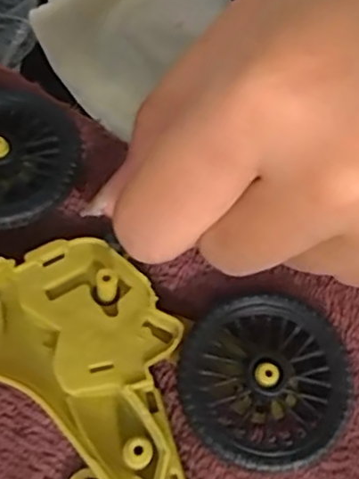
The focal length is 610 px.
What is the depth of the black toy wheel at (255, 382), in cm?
13.2
